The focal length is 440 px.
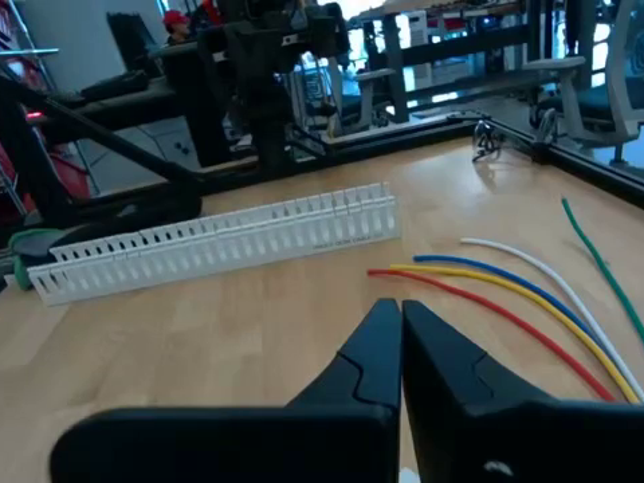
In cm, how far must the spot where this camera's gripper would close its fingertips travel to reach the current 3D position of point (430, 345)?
3.0

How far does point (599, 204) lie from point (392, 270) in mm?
236

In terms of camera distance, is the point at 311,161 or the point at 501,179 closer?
the point at 501,179

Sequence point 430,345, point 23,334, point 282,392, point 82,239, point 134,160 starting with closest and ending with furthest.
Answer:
1. point 430,345
2. point 282,392
3. point 23,334
4. point 82,239
5. point 134,160

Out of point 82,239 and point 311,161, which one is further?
point 311,161

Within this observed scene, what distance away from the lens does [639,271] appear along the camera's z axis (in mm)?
333

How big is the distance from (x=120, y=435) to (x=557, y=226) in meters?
0.462

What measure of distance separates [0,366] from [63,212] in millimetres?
342

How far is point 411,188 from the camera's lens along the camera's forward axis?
59.1 centimetres

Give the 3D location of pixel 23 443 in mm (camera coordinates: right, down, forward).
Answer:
(-207, 140, 317)

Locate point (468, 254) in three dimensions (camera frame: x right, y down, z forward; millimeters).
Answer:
(141, 12, 415)

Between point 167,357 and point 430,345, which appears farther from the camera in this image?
point 167,357

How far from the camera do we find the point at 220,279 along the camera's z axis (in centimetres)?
47.1

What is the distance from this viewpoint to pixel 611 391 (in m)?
0.242

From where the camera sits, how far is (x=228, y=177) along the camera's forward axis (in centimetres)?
72.5

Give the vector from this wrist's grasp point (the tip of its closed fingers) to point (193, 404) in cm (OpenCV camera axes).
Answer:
(-10.6, 9.5, 20.5)

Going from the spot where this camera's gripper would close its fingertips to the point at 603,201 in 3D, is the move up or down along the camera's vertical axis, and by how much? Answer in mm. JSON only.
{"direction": "up", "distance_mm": 60}

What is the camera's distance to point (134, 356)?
0.381 meters

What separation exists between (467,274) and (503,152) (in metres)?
0.336

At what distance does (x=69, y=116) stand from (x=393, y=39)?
5.033 feet

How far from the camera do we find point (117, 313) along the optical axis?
44.9cm

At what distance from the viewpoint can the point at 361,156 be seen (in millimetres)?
732

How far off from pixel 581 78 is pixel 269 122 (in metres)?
1.586

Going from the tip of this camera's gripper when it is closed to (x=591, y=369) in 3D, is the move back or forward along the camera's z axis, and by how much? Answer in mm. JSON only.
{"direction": "forward", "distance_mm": 151}

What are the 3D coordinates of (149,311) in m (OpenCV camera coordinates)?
(-0.167, 0.069, 0.440)

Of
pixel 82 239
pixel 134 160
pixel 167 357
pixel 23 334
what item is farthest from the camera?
pixel 134 160

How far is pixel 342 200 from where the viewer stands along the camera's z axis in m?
0.495
